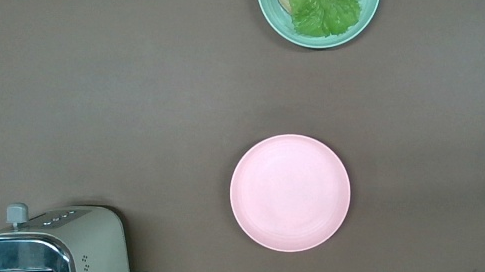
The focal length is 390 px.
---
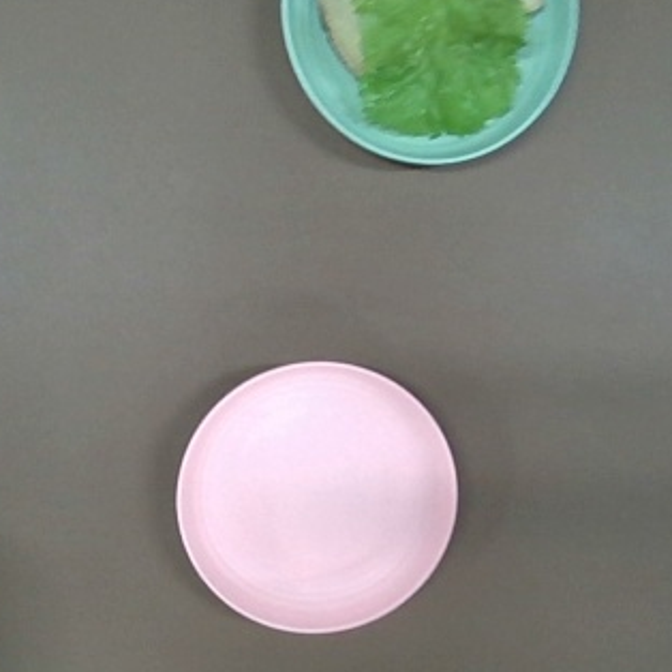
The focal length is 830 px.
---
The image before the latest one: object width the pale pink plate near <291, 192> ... 0.201 metres.
